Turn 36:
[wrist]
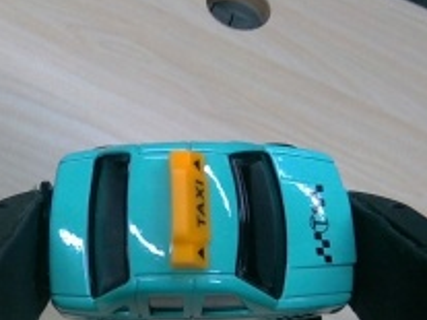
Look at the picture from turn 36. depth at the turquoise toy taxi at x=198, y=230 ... 79 mm
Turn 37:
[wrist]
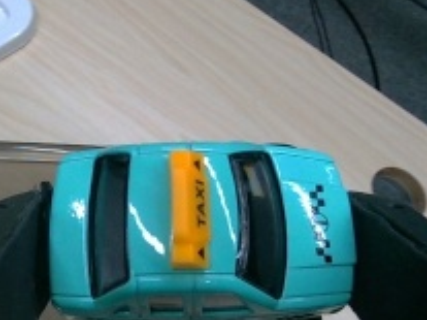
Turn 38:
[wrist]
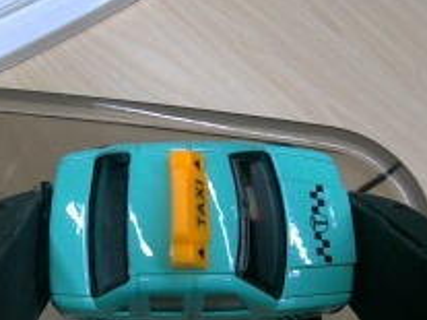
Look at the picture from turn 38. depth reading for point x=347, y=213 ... 91 mm
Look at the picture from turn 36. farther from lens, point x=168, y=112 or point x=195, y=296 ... point x=168, y=112
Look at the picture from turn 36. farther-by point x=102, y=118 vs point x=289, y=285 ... 197 mm
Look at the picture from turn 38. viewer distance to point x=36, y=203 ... 84 mm
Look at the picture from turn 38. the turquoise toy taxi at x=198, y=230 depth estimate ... 80 mm
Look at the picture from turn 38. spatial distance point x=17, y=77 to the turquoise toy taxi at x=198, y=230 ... 269 mm
